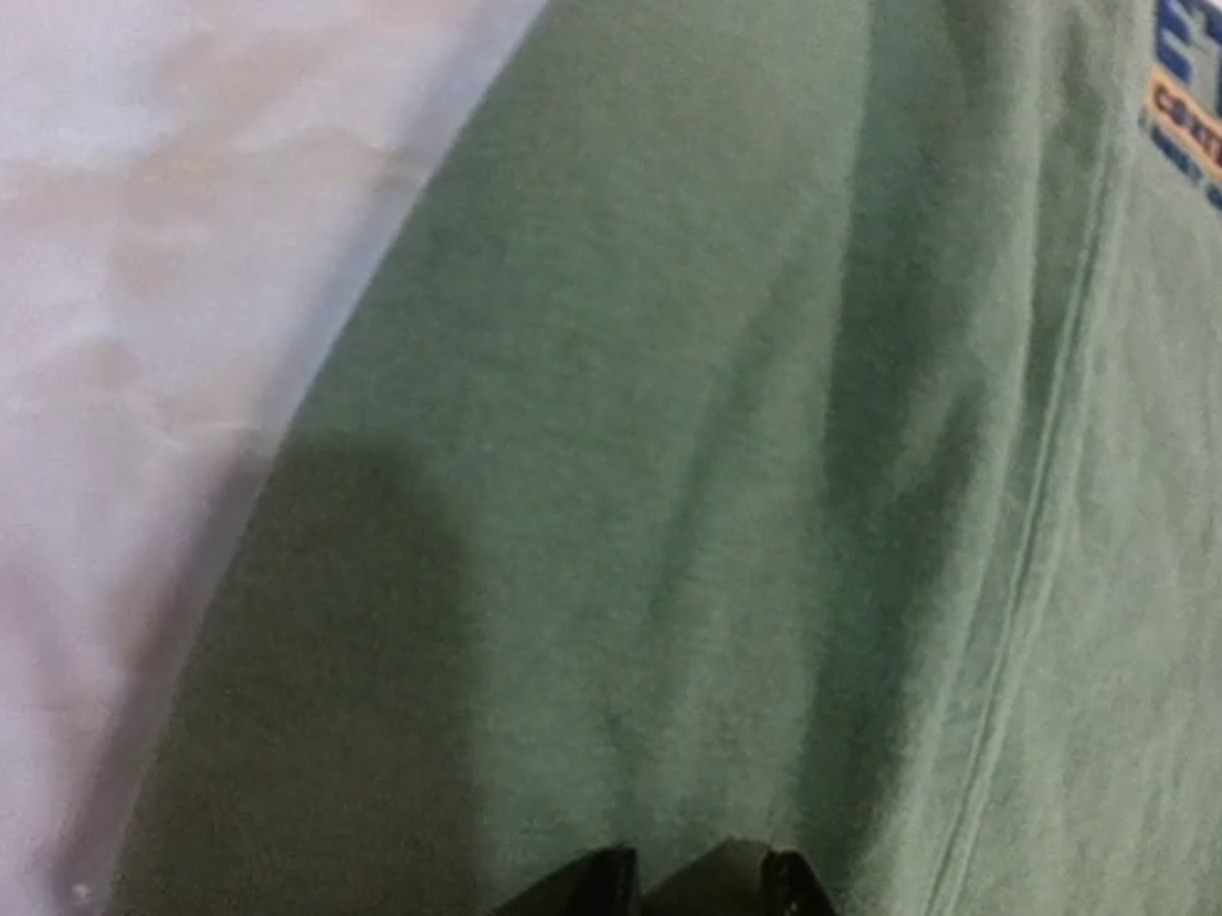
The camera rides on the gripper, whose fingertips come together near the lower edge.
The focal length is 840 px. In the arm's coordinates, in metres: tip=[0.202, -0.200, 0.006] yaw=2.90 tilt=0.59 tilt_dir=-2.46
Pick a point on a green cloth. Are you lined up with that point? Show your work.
Green cloth: pixel (828, 458)
Where the gripper would land: (689, 879)
Error right in the picture ≈ 0.020 m
Error up in the picture ≈ 0.053 m
Picture right, in the arm's axes = (cos(yaw), sin(yaw)) = (cos(2.90), sin(2.90)) = (-0.971, 0.239)
Picture up, in the arm's axes = (-sin(yaw), cos(yaw)) = (-0.239, -0.971)
Move = error right · picture right + error up · picture up = 0.020 · (-0.971, 0.239) + 0.053 · (-0.239, -0.971) = (-0.032, -0.047) m
New position = tip + move = (0.202, -0.200) + (-0.032, -0.047) = (0.170, -0.247) m
Distance to move = √((-0.032)² + (-0.047)²) = 0.057 m
Lined up (within 0.02 m)? 0.057 ≥ 0.02, so no
